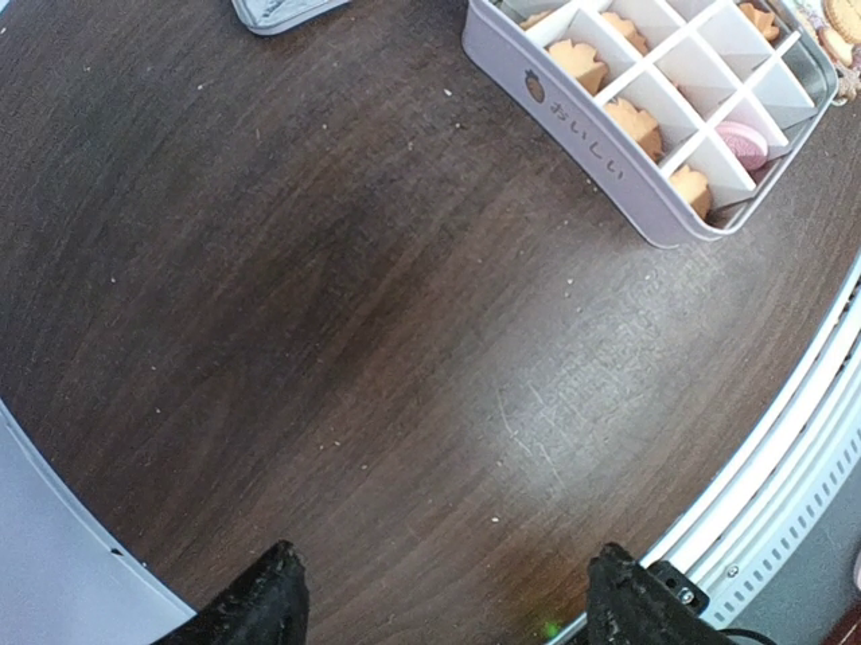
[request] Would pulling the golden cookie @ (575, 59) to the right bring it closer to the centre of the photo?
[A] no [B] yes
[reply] [A]
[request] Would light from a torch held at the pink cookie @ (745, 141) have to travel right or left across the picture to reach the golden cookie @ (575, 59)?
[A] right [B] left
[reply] [B]
